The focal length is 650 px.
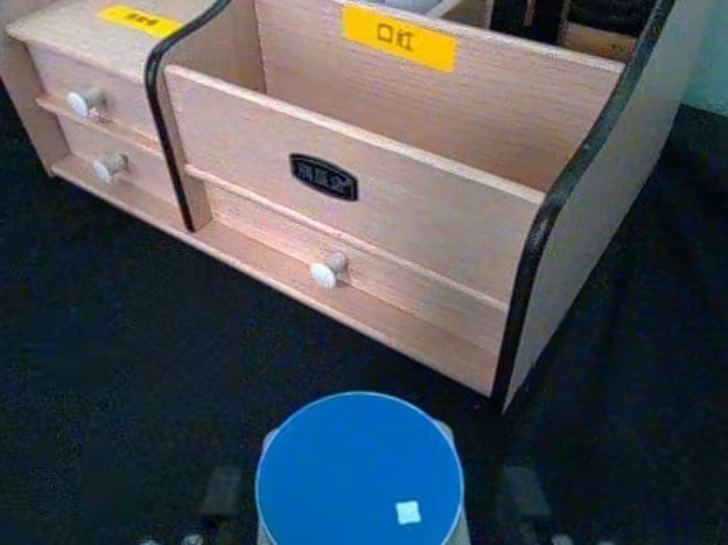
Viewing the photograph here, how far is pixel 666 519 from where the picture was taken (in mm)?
215

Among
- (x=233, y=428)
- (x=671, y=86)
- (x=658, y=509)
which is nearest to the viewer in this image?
(x=658, y=509)

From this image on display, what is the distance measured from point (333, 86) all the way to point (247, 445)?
0.510ft

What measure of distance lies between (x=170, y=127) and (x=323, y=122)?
3.22 inches

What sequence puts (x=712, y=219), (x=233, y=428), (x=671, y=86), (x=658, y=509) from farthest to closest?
1. (x=712, y=219)
2. (x=671, y=86)
3. (x=233, y=428)
4. (x=658, y=509)

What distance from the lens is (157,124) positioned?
0.266 m

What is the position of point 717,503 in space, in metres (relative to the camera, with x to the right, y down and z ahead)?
(0.118, 0.077, 0.218)

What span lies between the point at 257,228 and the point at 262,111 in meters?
0.072

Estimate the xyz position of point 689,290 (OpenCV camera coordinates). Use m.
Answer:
(0.140, 0.008, 0.283)

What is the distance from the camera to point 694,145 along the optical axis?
35.1cm

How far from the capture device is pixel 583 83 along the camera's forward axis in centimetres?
21.8

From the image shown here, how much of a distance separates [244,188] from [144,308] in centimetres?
7.2

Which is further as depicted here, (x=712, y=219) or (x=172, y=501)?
(x=712, y=219)

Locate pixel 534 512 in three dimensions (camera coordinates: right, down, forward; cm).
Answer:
(3.8, 5.4, 14.4)

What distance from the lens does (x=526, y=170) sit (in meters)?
0.254

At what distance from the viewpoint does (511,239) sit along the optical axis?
20.3 cm

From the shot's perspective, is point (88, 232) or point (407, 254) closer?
point (407, 254)

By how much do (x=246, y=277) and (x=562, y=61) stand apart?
0.531ft

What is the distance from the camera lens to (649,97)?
0.772ft

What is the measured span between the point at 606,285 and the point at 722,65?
0.185 m

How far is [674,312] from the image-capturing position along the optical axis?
274 millimetres

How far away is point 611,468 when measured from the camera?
0.228 m

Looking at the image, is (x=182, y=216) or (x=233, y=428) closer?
(x=233, y=428)
